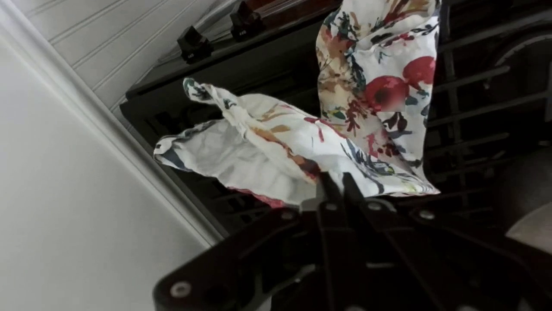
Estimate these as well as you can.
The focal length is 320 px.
### Of the two, the point at (x=57, y=49) and the point at (x=227, y=84), which one is farther back?
The point at (x=57, y=49) is the more distant one.

### Of the two, the point at (x=75, y=223) and the point at (x=368, y=68), which one is farther back?
The point at (x=75, y=223) is the more distant one.

### what is distance of the point at (x=101, y=239) to the camera
It's roughly 50.8 cm from the lens.

### distance the point at (x=101, y=239) and the point at (x=75, y=223)
My estimate is 5.0 cm.

### How far back from the lens is the point at (x=23, y=96)?
Approximately 45.6 cm.

### The point at (x=23, y=96) and the point at (x=239, y=18): distance?
I get 33.1 cm.

### What's the camera's distance to the point at (x=239, y=18)?
The camera is 45.3 cm from the point at (x=239, y=18).

